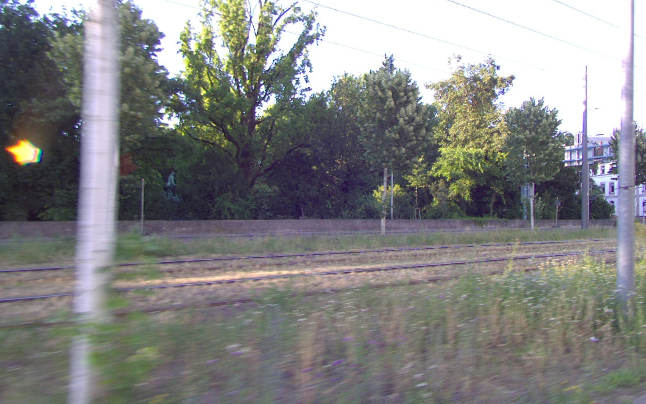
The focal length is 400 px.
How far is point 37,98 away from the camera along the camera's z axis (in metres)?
20.0

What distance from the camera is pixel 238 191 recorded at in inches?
1029

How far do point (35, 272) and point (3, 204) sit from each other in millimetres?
16879

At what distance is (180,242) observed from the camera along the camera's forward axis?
40.9 feet

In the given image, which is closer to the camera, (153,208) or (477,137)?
(153,208)

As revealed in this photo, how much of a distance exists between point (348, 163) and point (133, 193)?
14.2 m

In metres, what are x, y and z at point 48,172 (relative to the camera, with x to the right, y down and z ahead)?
(-13.96, -1.46, 20.73)

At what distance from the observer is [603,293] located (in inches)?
183

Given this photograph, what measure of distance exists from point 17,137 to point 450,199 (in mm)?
31044

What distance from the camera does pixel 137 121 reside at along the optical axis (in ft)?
38.2

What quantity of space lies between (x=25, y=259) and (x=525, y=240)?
15653 mm

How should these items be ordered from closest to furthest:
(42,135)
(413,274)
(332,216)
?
(413,274), (42,135), (332,216)

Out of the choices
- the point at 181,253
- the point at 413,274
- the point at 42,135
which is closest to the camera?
the point at 413,274

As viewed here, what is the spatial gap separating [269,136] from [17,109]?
12722 millimetres

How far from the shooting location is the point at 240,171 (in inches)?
1059

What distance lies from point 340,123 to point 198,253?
22608 mm

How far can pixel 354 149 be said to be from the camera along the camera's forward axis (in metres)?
29.3

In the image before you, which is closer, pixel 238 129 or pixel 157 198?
pixel 157 198

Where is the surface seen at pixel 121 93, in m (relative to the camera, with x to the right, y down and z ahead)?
(-5.67, -2.96, 11.43)

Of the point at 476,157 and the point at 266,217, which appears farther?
the point at 476,157

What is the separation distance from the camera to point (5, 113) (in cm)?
1987

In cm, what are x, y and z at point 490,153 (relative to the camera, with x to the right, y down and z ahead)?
(1632, -457, 3792)

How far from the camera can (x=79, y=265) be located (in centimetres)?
832
